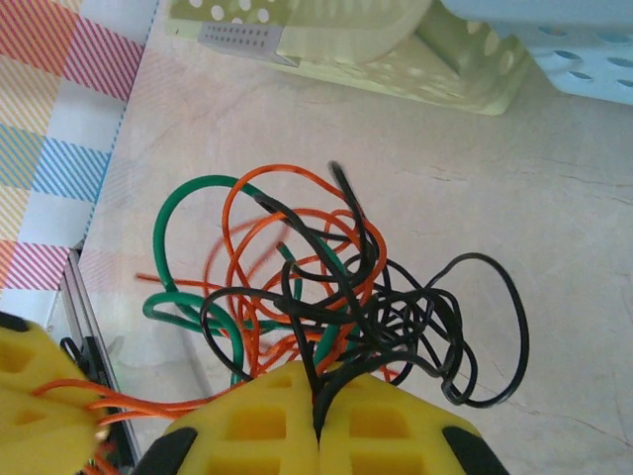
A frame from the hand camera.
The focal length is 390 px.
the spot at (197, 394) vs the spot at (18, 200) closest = spot at (197, 394)
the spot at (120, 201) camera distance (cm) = 50.6
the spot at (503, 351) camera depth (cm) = 15.2
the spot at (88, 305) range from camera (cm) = 53.7
